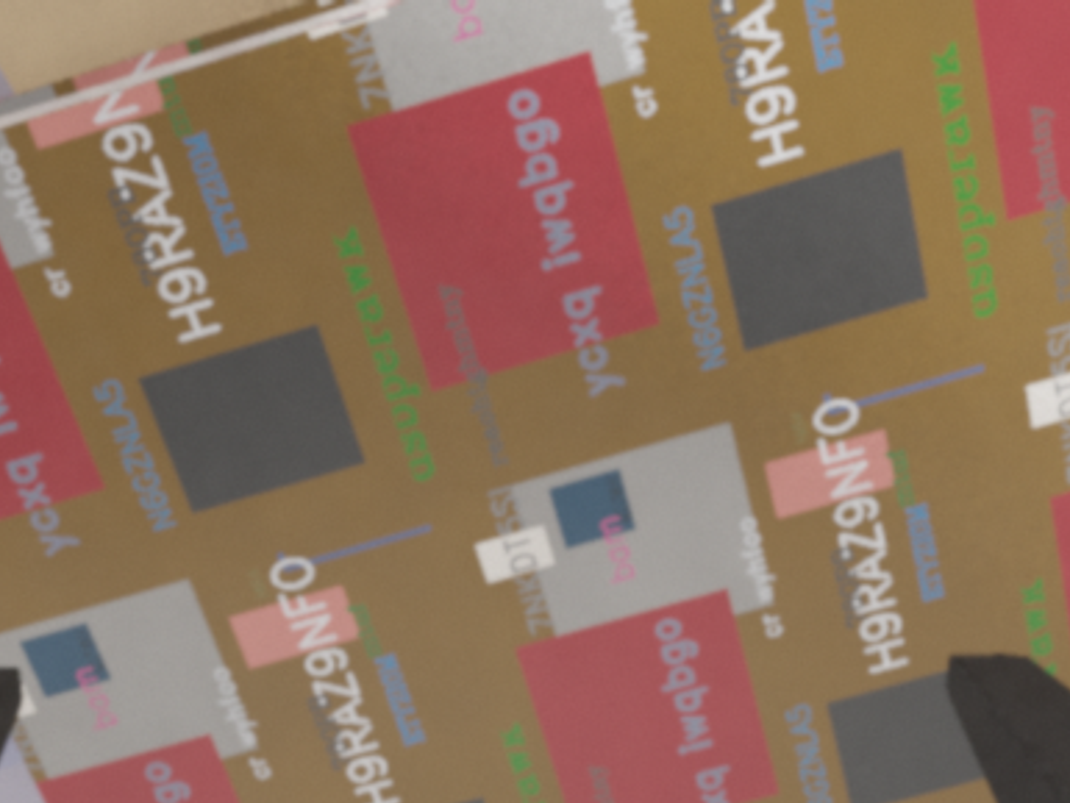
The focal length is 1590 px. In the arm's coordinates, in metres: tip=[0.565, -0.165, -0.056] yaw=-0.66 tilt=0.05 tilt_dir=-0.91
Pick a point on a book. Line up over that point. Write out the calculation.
Book: at (610, 468)
Where the gripper would land: (469, 575)
Gap right in the picture: about 0.013 m
Gap up in the picture: about 0.010 m
Picture right, in the arm's axes = (cos(yaw), sin(yaw)) = (cos(-0.66), sin(-0.66)) = (0.790, -0.613)
Picture up, in the arm's axes = (-sin(yaw), cos(yaw)) = (0.613, 0.790)
Move = gap right * picture right + gap up * picture up = 0.013 * (0.790, -0.613) + 0.010 * (0.613, 0.790) = (0.016, 0.000) m
Goal = tip + move = (0.565, -0.165) + (0.016, 0.000) = (0.581, -0.165) m
Length of the move = sqrt(0.016^2 + 0.000^2) = 0.016 m
Already lined up (within 0.02 m)? 0.016 < 0.02, so yes
